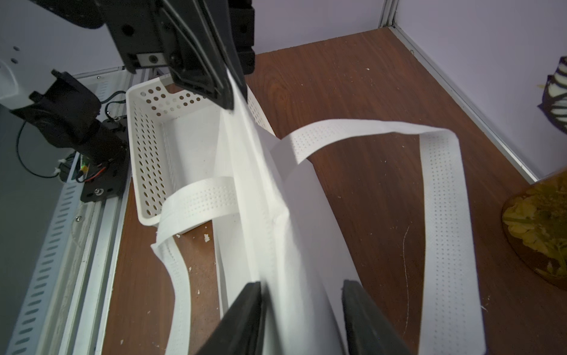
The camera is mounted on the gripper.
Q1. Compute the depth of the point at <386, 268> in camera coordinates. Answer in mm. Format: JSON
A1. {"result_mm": 288}

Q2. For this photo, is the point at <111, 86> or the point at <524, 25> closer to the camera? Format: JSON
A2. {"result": "point at <524, 25>"}

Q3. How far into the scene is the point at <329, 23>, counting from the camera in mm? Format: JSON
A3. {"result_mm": 599}

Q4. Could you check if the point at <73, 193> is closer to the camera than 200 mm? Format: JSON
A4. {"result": false}

